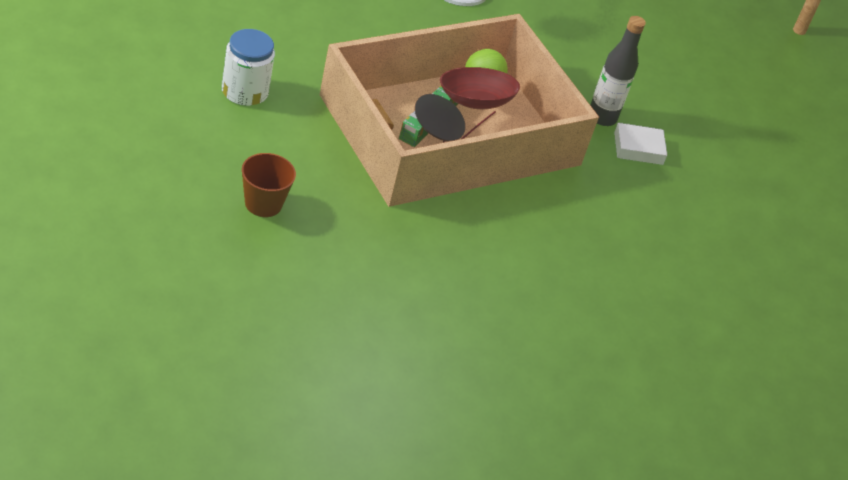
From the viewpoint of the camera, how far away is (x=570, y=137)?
2.741 m

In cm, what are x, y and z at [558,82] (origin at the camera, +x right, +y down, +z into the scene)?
(24.7, -29.0, 280.8)

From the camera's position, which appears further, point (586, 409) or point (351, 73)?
point (351, 73)

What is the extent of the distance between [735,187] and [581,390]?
63.4cm

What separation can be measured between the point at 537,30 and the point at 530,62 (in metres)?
0.219

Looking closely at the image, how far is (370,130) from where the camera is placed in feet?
8.689

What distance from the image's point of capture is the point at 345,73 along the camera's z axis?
106.02 inches

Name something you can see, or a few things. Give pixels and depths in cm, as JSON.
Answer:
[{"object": "box", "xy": [640, 144], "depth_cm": 285.3}, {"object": "jar", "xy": [248, 67], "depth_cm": 268.5}]

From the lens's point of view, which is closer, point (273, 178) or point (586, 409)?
point (586, 409)

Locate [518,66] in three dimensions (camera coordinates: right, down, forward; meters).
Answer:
(0.181, -0.332, 2.923)

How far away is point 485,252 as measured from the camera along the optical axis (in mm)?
2614

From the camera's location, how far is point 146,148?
2.630 metres

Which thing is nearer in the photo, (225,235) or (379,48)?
(225,235)

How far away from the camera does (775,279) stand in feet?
8.880

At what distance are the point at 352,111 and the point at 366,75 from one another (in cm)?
14.1

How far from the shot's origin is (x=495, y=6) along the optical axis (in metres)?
3.109

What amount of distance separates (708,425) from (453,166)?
62.0 cm

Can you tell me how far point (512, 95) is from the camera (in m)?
2.695
